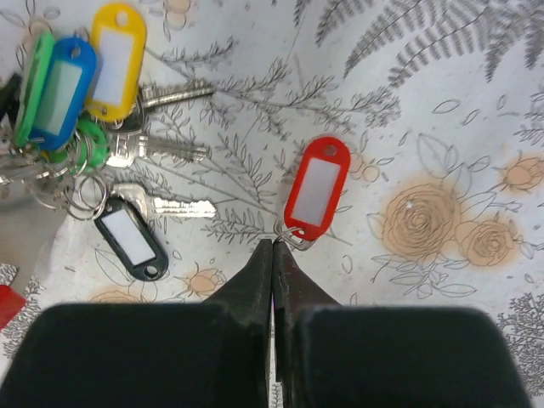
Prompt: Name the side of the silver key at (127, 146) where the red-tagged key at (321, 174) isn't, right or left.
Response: left

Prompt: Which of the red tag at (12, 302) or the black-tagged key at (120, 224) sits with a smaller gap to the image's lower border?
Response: the red tag

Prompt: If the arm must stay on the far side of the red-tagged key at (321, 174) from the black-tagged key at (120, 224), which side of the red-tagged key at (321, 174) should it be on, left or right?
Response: right

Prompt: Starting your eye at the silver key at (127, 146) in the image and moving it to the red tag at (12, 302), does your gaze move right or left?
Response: left

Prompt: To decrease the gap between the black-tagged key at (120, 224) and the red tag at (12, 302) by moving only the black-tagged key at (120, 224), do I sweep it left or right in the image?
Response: left

